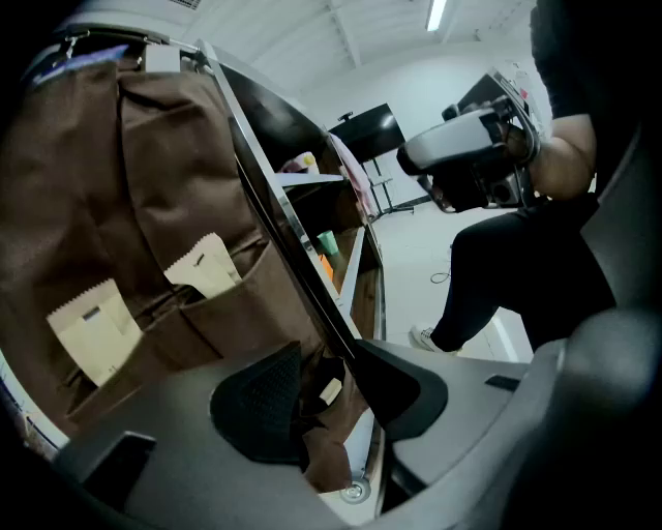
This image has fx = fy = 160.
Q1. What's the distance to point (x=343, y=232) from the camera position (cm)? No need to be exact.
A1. 96 cm

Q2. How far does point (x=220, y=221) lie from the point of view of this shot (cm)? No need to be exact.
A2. 13 cm

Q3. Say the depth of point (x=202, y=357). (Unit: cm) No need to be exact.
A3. 9 cm

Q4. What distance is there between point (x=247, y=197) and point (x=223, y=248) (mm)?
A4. 90 mm

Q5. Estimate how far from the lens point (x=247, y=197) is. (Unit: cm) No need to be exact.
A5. 17 cm

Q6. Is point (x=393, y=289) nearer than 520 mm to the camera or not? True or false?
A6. False

